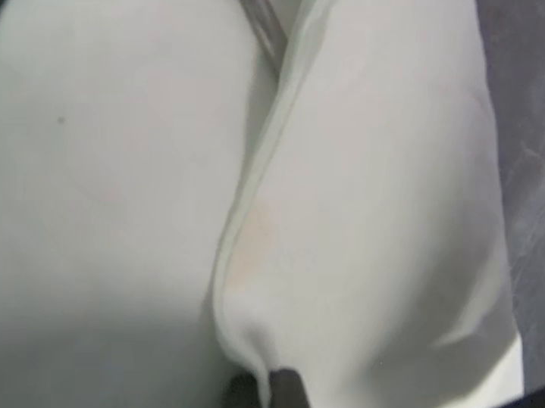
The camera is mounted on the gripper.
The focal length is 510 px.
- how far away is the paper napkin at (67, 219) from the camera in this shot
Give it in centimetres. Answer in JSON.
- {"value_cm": 7.3}
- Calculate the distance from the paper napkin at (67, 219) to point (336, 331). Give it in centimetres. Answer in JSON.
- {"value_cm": 6.0}
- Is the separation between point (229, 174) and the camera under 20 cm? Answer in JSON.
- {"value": true}
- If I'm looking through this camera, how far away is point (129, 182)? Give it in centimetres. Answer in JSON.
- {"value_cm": 7.8}
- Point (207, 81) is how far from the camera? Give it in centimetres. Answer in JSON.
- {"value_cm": 8.2}
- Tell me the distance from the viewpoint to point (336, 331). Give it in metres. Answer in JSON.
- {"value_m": 0.110}
